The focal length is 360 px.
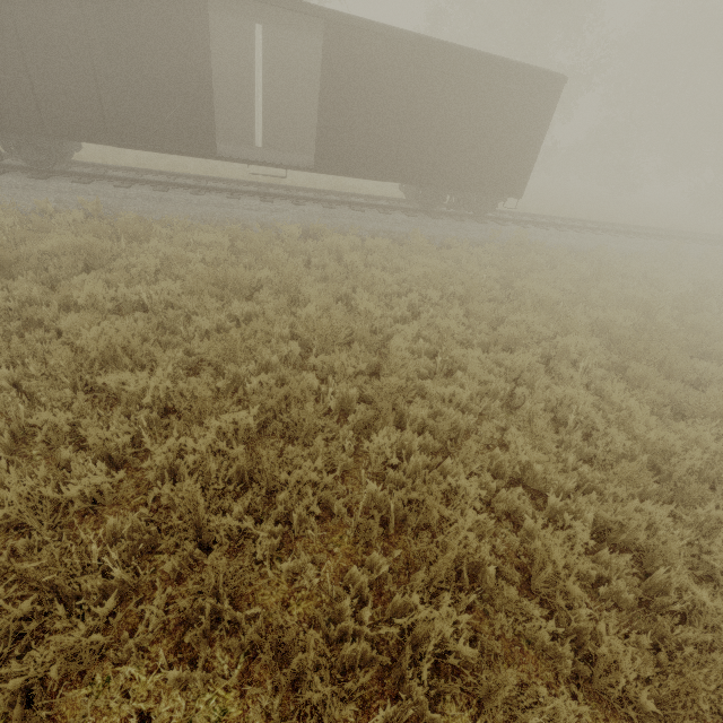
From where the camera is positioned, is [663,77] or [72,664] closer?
[72,664]

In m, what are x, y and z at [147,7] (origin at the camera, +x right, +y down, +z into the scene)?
(-4.85, -8.02, 8.19)

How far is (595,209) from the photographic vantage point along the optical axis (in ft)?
88.5

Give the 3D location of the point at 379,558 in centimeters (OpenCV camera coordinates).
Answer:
(16, 181, 333)

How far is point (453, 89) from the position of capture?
10883 mm

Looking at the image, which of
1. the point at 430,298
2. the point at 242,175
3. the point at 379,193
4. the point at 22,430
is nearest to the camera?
the point at 22,430

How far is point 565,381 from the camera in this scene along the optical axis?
6266 millimetres

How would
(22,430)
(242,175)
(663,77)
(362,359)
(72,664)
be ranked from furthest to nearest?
(663,77)
(242,175)
(362,359)
(22,430)
(72,664)

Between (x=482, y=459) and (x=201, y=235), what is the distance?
8.16 metres

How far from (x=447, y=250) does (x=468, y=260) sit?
71 centimetres

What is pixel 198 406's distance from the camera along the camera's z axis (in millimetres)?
4125

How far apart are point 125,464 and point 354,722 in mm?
3230

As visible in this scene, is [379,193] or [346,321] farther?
[379,193]

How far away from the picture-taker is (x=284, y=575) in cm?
321

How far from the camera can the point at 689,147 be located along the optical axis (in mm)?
28938

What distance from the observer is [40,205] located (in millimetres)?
8875

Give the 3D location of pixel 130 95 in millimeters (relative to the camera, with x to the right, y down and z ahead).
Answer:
(-5717, -6583, 8945)

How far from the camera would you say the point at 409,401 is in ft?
18.5

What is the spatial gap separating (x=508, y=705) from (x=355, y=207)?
13.1 metres

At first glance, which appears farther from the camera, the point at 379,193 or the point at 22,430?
the point at 379,193

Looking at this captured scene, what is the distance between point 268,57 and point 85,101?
19.6 feet

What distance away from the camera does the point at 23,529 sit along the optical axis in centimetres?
328
